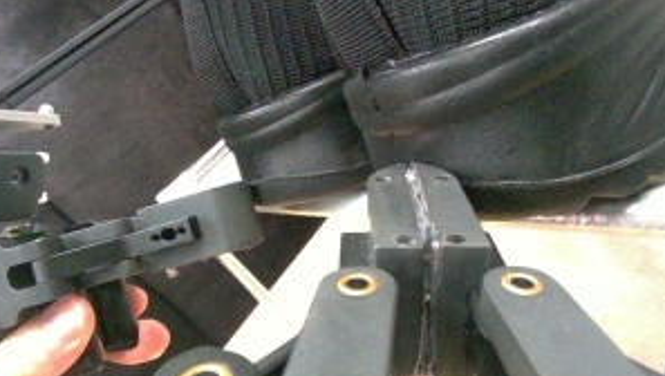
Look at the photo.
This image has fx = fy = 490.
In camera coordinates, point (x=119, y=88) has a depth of one hundred seventeen centimetres.
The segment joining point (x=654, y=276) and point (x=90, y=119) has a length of one hundred sixteen centimetres.
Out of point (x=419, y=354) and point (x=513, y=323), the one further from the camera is point (x=419, y=354).
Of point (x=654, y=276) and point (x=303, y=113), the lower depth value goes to point (x=303, y=113).
